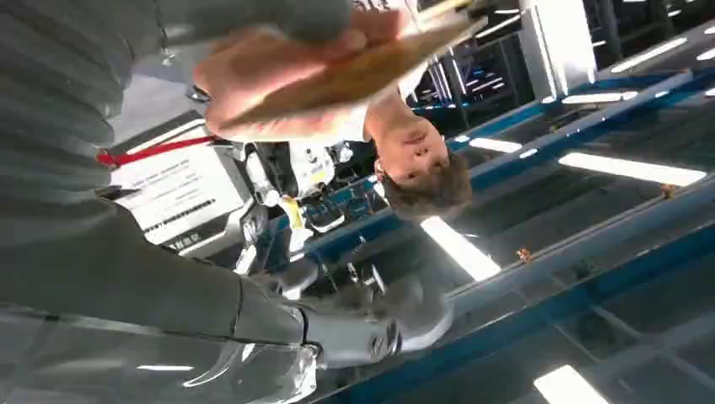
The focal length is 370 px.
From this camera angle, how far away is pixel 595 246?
2.23 metres

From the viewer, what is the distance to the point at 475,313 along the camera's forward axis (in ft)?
7.68

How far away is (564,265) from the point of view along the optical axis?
2267mm

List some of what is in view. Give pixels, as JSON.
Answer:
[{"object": "card", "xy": [371, 62]}]
